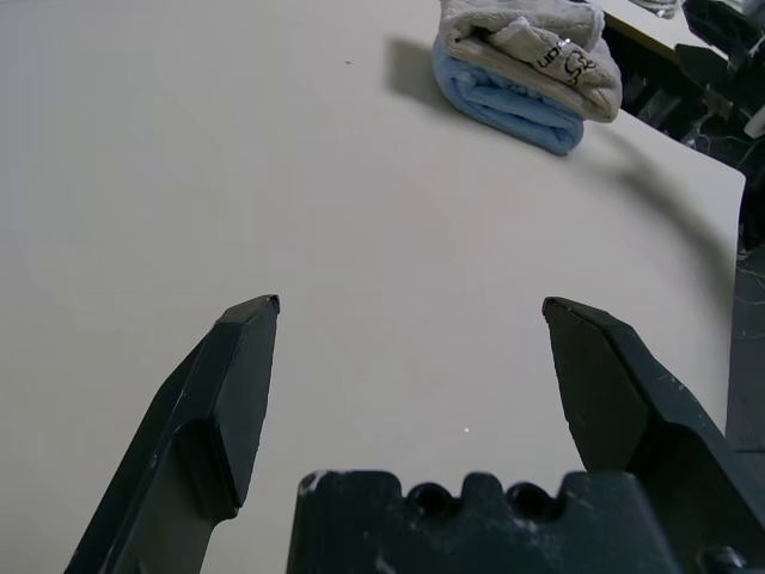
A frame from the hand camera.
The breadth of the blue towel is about 48 millimeters.
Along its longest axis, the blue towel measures 156 millimeters.
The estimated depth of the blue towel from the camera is 433 millimeters.
